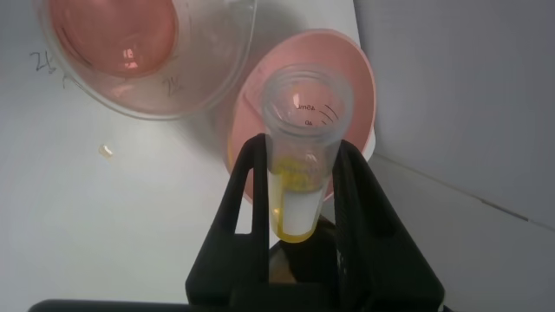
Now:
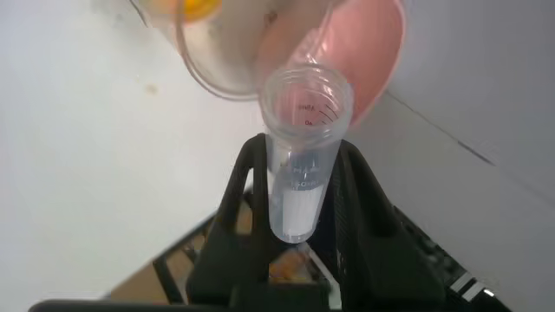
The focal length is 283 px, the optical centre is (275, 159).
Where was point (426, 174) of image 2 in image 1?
[456, 248]
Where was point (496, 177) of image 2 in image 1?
[544, 237]
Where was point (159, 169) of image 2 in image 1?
[120, 250]
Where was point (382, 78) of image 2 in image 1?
[364, 129]
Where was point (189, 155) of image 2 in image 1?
[158, 232]
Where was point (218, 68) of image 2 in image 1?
[183, 131]
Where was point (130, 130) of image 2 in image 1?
[82, 199]
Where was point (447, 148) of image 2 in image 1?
[470, 210]
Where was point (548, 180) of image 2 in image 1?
out of view
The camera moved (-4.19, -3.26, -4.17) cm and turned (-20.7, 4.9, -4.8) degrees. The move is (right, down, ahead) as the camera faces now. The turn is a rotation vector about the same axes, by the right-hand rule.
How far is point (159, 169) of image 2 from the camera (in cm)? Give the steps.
Same point in image 1: (120, 250)
Lens distortion: small
With the camera's turn undone = (120, 250) rotated by (20.7, -4.9, 4.8) degrees = (91, 132)
Disparity in x = 91 - 159 = -68 px
Pixels from centre = 91 - 275 = -184 px
Depth = (focal length · move right - pixels from centre · move ahead) / disparity = (283 · (-4.19) - (-184) · (-4.17)) / (-68) = (-1185.77 - 767.28) / (-68) = -1953.05 / (-68) = 28.7 cm
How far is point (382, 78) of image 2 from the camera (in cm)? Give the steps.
Same point in image 1: (364, 129)
Lens distortion: small
With the camera's turn undone = (364, 129) rotated by (20.7, -4.9, 4.8) degrees = (353, 26)
Disparity in y = 26 - 78 = -52 px
Pixels from centre = 26 - 159 = -133 px
Depth = (focal length · move down - pixels from centre · move ahead) / disparity = (283 · (-3.26) - (-133) · (-4.17)) / (-52) = (-922.58 - 554.61) / (-52) = -1477.19 / (-52) = 28.4 cm
